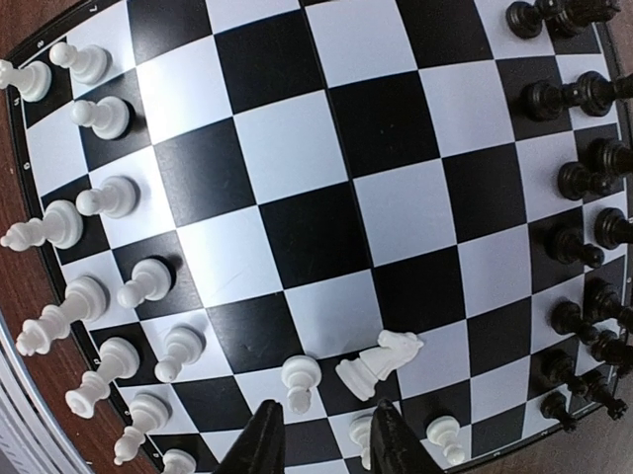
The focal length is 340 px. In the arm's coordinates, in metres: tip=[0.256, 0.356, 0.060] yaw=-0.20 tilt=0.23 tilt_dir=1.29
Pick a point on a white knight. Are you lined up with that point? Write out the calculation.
White knight: at (381, 362)
Where the gripper would land: (325, 360)
Gap right in the picture ≈ 0.021 m
Gap up in the picture ≈ 0.004 m
Picture right, in the arm's axes = (cos(yaw), sin(yaw)) = (cos(-0.20), sin(-0.20)) = (0.980, -0.199)
Picture up, in the arm's axes = (-sin(yaw), cos(yaw)) = (0.199, 0.980)
Move = gap right · picture right + gap up · picture up = 0.021 · (0.980, -0.199) + 0.004 · (0.199, 0.980) = (0.021, 0.000) m
New position = tip + move = (0.256, 0.356) + (0.021, 0.000) = (0.277, 0.356) m
Distance to move = √(0.021² + 0.000²) = 0.021 m
Lined up (within 0.02 m)? 0.021 ≥ 0.02, so no
